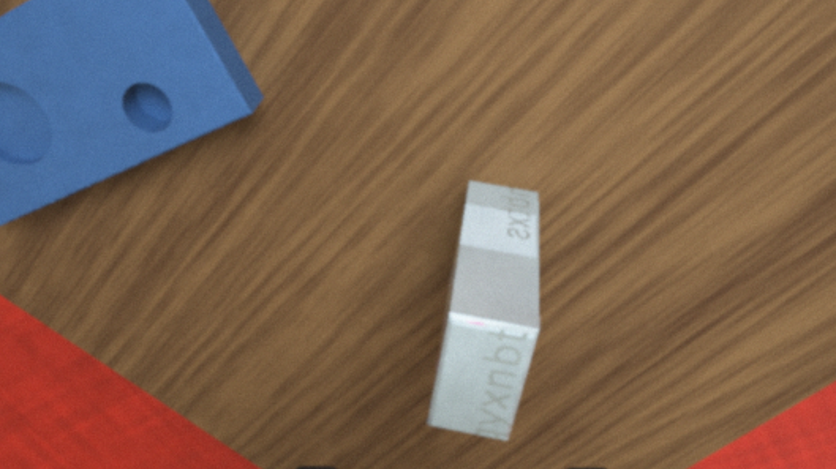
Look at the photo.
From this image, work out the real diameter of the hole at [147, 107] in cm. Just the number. 1.2
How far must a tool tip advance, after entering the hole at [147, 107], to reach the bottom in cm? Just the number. 0.8
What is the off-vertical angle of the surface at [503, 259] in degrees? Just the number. 0
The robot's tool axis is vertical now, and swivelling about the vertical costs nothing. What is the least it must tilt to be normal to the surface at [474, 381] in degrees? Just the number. 0
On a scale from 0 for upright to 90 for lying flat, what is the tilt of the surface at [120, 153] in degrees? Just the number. 90
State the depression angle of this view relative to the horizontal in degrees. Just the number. 59
